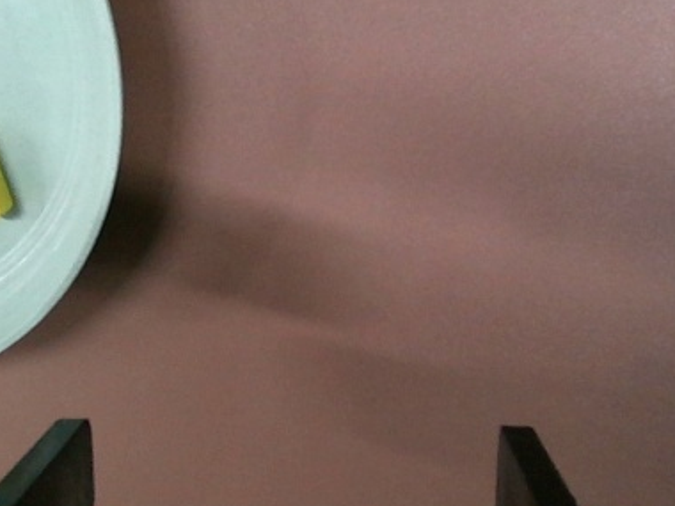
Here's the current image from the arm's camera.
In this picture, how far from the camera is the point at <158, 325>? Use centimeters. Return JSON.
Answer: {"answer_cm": 23.5}
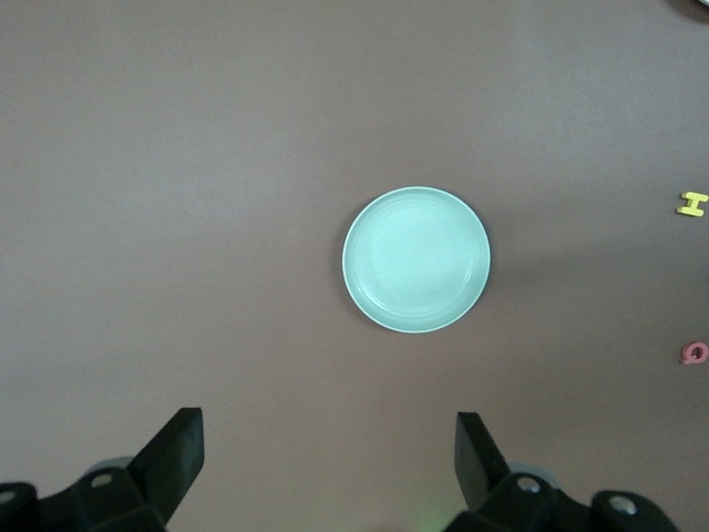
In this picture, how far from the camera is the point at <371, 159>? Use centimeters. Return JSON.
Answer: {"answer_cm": 57.8}
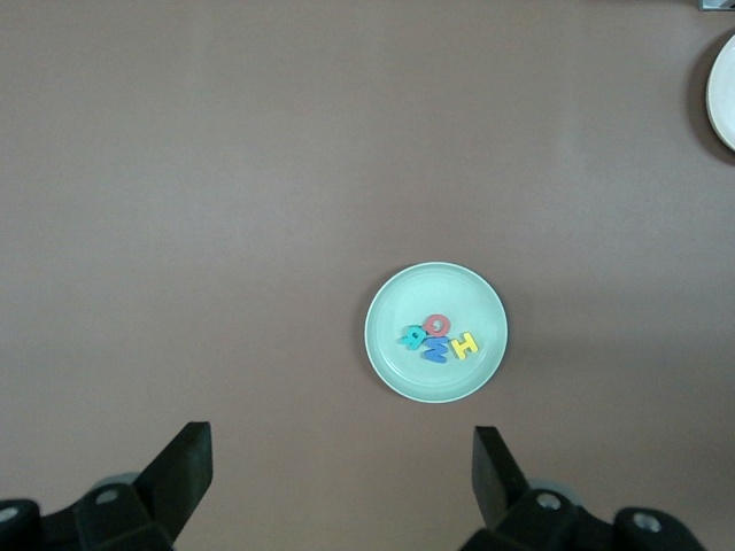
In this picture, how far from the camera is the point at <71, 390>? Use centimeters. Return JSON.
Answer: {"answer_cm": 65.3}
